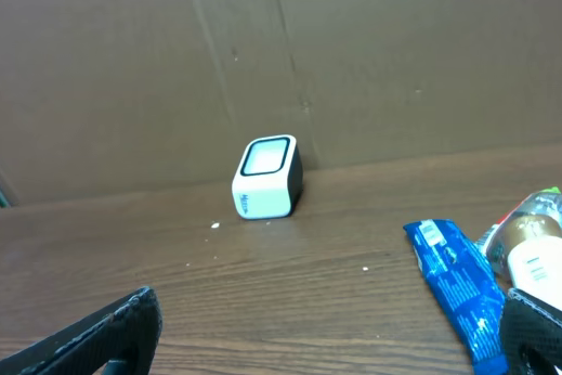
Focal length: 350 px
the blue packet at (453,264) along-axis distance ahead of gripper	19.0 centimetres
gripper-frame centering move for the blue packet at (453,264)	right 11.4 centimetres, then down 13.6 centimetres
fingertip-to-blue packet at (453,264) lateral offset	right 11.4 centimetres
